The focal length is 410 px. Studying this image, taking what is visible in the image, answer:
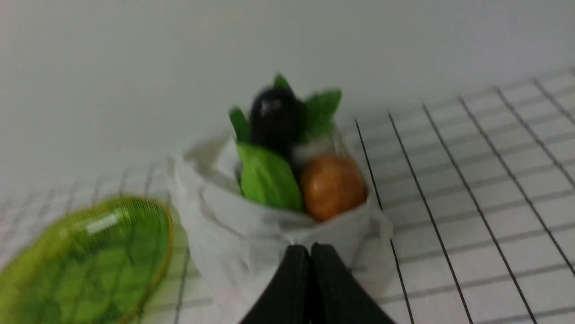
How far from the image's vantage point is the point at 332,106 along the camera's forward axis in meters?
0.34

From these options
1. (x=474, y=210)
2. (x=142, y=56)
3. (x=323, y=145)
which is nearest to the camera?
(x=323, y=145)

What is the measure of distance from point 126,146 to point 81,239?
0.15 meters

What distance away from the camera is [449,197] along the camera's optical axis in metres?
0.45

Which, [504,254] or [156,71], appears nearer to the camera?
[504,254]

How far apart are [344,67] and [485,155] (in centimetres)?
20.9

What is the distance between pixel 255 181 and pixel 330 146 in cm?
7.4

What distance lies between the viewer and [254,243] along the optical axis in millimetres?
315

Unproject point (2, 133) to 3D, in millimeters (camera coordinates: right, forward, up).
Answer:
(-452, 629, 55)

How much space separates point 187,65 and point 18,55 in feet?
0.71

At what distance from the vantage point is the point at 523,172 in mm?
440

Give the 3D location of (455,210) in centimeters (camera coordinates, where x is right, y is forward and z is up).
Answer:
(16.9, 43.3, -4.3)

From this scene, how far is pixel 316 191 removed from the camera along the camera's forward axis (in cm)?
33.5

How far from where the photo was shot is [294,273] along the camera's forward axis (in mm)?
96

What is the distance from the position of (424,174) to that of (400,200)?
46 millimetres

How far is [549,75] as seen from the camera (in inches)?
20.92

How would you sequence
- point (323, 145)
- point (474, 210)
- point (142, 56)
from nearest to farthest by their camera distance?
point (323, 145), point (474, 210), point (142, 56)

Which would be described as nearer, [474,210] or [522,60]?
[474,210]

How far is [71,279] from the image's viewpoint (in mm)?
540

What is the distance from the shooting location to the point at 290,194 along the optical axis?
0.33 m

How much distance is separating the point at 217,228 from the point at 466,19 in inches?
15.46

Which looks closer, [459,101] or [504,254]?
[504,254]

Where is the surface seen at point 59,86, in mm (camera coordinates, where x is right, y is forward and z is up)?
(-328, 567, 114)
